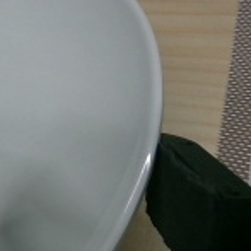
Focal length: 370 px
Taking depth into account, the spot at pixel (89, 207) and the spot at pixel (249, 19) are 13.5 centimetres apart.
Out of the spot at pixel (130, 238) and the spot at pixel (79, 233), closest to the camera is the spot at pixel (79, 233).
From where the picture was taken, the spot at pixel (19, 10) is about 17.5 centimetres away.
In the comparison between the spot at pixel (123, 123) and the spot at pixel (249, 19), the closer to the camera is the spot at pixel (123, 123).
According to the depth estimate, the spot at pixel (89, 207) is 10.8 centimetres from the camera.
